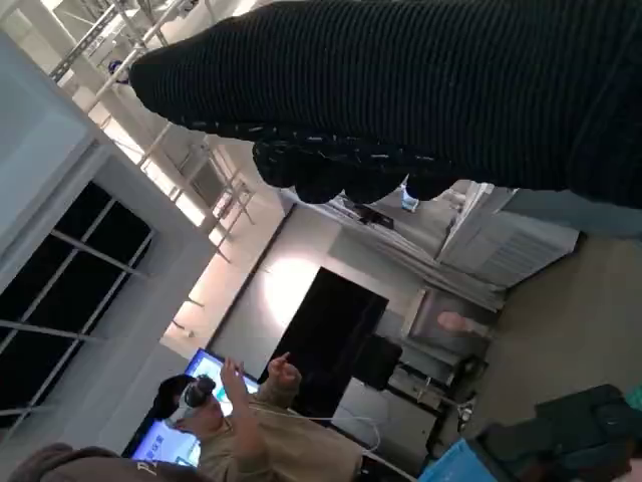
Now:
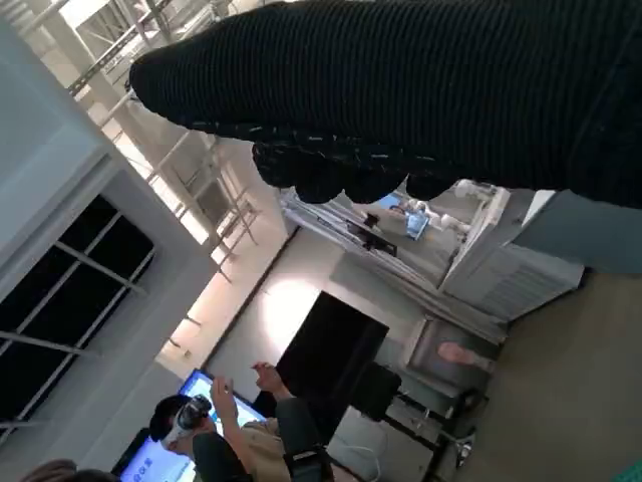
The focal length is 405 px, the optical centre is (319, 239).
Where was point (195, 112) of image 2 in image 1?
on the gripper
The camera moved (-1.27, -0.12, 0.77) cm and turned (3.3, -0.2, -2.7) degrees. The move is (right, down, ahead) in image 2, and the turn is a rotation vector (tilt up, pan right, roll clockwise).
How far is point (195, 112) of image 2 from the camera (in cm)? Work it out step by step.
Same point in image 1: it moves with the camera, so can't triangulate
Depth by eye ≈ 8.0 cm
